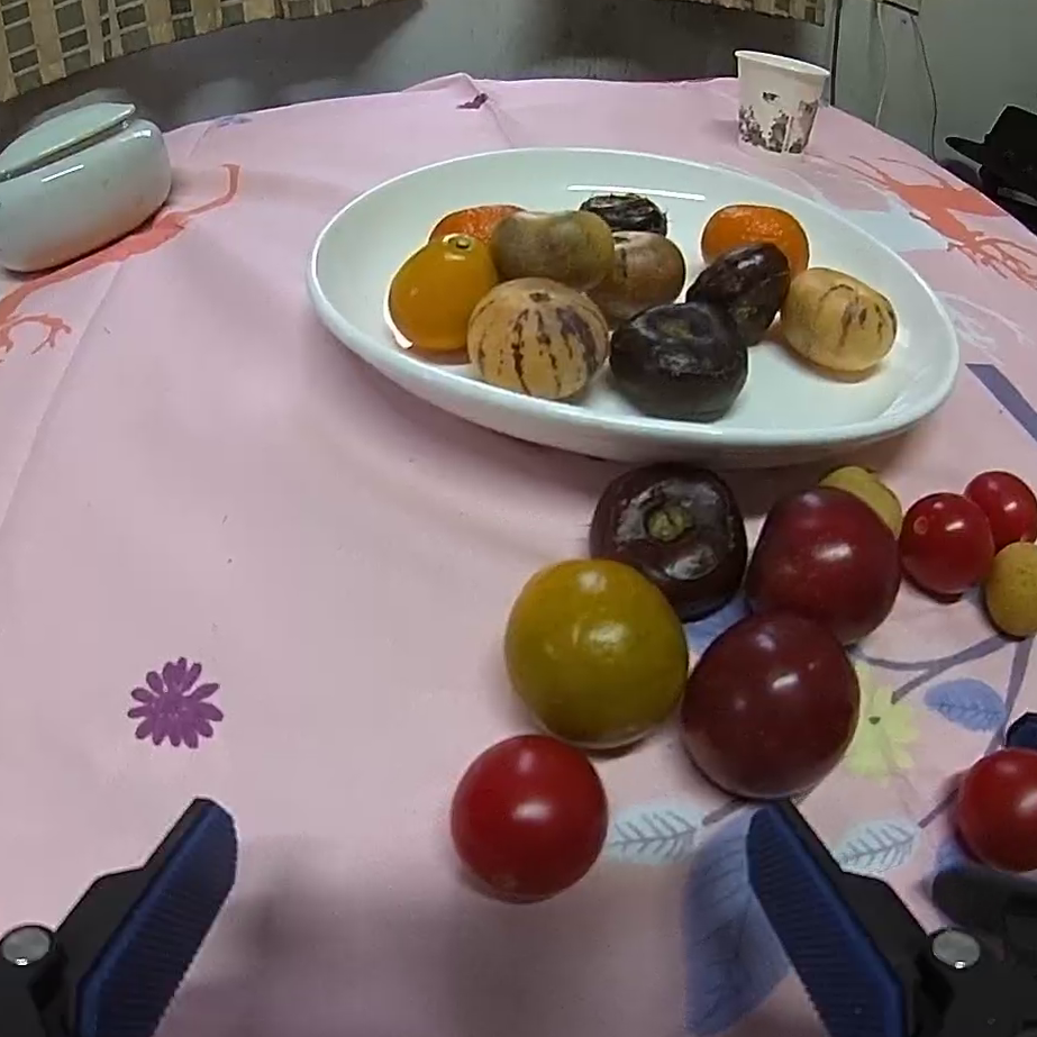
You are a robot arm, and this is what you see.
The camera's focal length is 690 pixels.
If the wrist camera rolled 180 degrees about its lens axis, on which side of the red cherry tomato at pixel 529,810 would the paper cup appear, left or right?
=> Left.
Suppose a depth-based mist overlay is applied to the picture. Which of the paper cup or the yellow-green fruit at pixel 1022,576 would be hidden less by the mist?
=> The yellow-green fruit.
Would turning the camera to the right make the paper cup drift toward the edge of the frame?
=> No.
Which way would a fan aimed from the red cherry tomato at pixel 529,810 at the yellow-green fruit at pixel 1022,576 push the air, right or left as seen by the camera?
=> Right.
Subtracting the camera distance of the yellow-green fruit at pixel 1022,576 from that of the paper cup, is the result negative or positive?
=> Positive.
